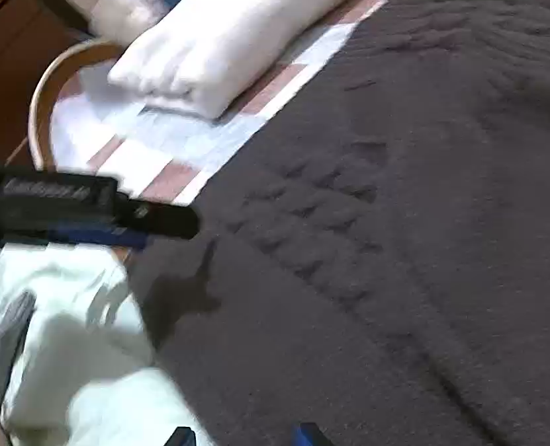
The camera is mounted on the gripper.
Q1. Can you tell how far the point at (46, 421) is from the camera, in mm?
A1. Roughly 262 mm.

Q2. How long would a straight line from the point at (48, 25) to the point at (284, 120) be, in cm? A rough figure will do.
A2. My estimate is 53 cm.

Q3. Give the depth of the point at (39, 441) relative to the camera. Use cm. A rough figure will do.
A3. 26 cm, roughly.

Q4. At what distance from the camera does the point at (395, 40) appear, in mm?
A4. It's about 353 mm away.

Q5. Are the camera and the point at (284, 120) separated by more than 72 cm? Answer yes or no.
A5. No.

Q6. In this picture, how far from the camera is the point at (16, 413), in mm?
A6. 279 mm, roughly.

